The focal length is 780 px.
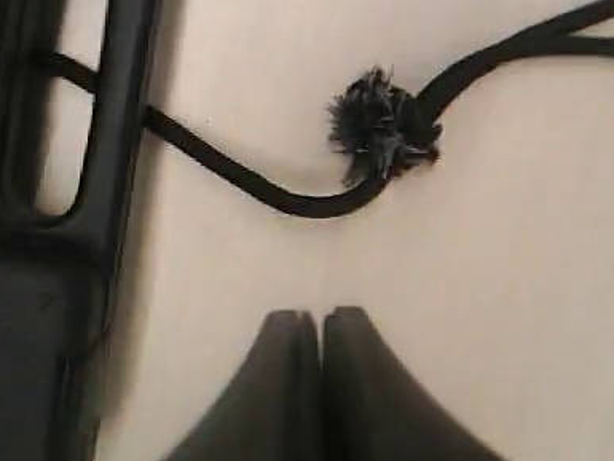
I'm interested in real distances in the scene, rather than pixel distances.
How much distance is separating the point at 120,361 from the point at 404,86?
0.14 m

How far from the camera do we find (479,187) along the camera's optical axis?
269 millimetres

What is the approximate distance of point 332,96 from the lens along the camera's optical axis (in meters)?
0.26

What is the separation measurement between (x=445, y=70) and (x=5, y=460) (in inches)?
7.26

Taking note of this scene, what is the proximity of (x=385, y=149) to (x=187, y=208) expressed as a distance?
2.77 inches

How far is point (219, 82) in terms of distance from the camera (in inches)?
10.28

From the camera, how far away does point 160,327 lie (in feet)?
0.91

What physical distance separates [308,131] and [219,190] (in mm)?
37

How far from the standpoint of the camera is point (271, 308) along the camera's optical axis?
27.7 centimetres

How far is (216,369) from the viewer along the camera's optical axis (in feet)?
0.92

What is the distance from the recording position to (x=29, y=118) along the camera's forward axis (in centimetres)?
25.4

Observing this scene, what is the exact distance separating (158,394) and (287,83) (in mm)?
118

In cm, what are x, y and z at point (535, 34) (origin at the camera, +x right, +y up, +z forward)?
(7.5, 6.4, 25.5)

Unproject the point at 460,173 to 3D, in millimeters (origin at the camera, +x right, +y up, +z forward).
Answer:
(53, 20, 268)

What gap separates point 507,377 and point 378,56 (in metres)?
0.12

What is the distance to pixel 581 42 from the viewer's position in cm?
25.5

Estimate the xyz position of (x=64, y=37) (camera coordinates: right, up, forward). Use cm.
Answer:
(-7.9, 6.3, 25.6)

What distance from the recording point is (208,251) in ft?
0.89
